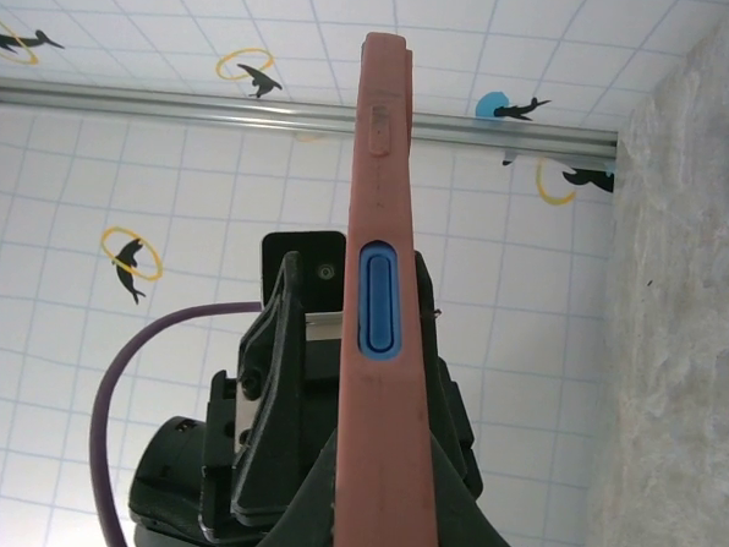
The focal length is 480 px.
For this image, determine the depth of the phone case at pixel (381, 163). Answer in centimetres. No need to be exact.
Looking through the camera, the phone case at pixel (381, 163) is about 9 centimetres away.
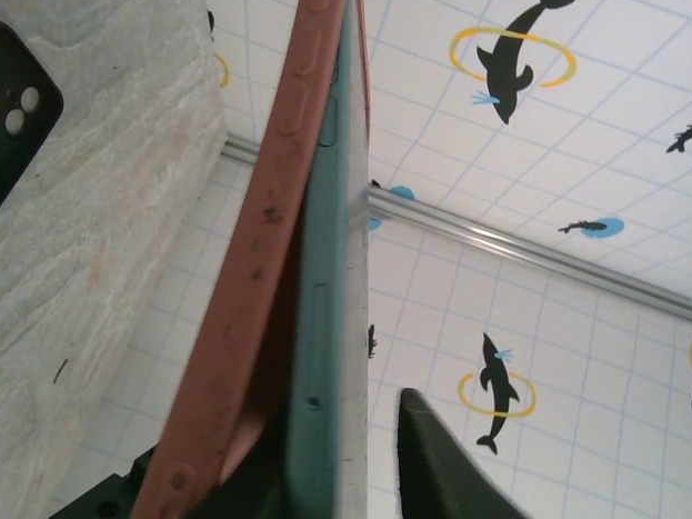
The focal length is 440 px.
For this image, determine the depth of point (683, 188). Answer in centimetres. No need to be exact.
Looking through the camera, point (683, 188) is about 55 centimetres away.
